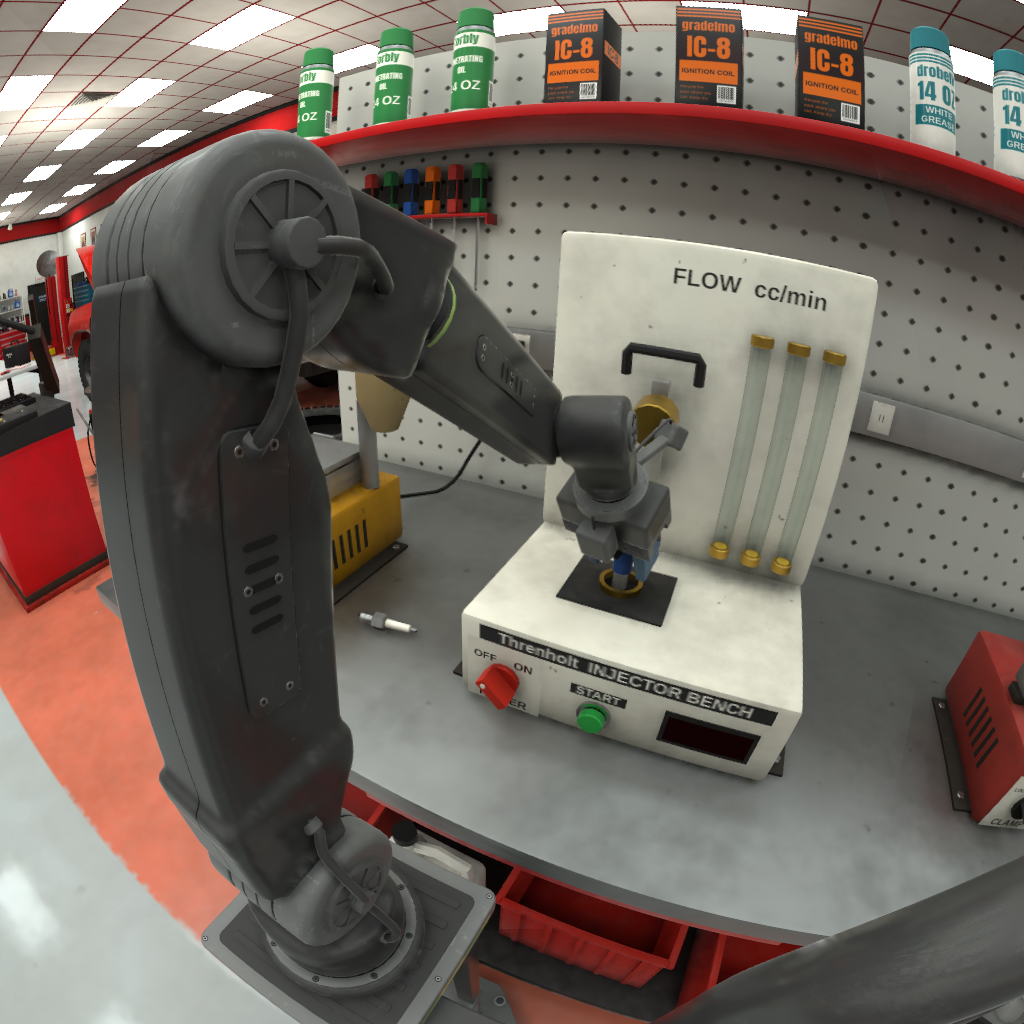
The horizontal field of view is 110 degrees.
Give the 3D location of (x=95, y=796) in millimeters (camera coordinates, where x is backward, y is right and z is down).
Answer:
(-1130, -1303, 890)

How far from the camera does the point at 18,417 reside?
1.633m

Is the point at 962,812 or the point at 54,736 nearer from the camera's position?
the point at 962,812

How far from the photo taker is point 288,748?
20.2 centimetres

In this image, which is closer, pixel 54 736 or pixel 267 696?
pixel 267 696

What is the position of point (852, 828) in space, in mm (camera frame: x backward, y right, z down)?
(-404, 354, 329)

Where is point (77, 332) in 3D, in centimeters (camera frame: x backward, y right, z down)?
(-479.4, -541.3, -223.6)

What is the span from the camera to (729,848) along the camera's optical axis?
1.335ft

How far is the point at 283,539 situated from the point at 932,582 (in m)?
1.053

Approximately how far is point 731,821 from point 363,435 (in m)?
0.683

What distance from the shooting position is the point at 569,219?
81.5cm

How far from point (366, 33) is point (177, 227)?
701.7 centimetres

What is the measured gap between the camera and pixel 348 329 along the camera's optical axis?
0.610 feet

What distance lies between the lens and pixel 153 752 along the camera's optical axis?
1.339 m

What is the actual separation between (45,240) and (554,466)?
19817 mm

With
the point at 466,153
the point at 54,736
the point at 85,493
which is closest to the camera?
the point at 466,153

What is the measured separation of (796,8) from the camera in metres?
2.750

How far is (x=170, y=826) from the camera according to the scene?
1.123m

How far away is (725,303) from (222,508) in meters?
0.527

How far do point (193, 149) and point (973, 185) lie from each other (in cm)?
1207.6

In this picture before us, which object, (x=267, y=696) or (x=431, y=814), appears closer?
(x=267, y=696)

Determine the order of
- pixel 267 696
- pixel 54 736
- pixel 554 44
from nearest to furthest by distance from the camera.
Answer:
pixel 267 696 → pixel 554 44 → pixel 54 736

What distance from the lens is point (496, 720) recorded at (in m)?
0.559
